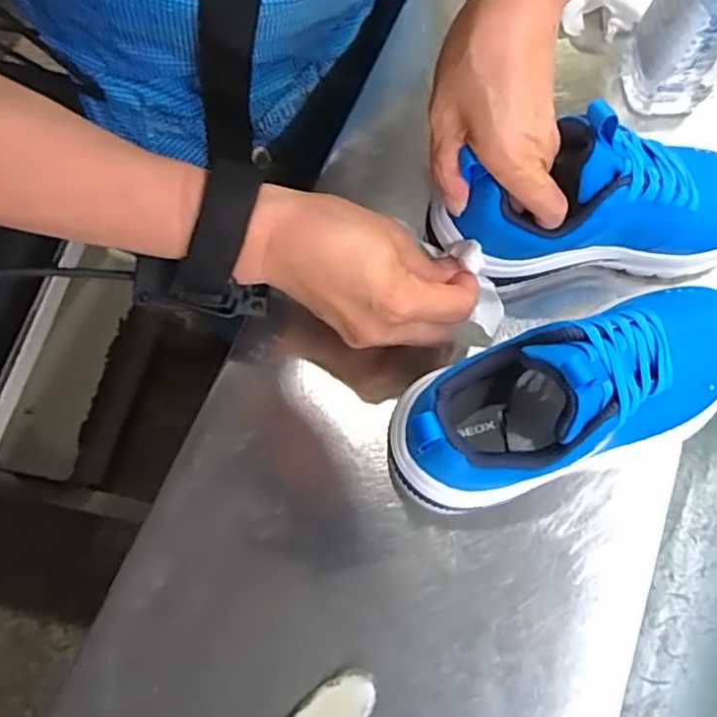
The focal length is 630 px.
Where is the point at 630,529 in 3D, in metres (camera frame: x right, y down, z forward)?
(0.153, 0.095, 0.346)

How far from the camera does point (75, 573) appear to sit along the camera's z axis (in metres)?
1.043

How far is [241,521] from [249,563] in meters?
0.022

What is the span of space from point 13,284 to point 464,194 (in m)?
0.420

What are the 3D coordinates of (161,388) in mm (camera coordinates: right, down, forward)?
(-311, 44, 1066)

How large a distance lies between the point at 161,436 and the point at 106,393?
13.6cm

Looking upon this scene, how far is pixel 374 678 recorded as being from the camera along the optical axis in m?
0.334

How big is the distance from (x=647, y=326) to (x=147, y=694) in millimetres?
309

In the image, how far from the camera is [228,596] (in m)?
0.350

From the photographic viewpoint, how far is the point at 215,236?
29.4 centimetres

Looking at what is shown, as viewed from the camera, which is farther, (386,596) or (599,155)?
(386,596)

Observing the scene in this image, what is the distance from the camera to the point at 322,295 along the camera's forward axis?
1.002ft

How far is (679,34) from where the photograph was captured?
0.349 metres

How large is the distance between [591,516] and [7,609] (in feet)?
3.186

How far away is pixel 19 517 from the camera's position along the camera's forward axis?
41.89 inches

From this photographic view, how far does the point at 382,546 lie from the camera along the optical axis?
0.352 metres

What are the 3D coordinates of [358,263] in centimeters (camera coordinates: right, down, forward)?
(0.1, -4.5, 29.8)

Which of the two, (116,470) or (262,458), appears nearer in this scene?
(262,458)

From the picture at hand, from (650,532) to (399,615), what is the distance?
147 mm

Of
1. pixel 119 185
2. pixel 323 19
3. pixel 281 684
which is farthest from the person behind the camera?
pixel 323 19

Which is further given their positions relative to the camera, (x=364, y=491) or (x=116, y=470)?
(x=116, y=470)

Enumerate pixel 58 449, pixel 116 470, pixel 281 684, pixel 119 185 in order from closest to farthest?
pixel 119 185 → pixel 281 684 → pixel 58 449 → pixel 116 470

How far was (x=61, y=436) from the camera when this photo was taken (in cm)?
84.8
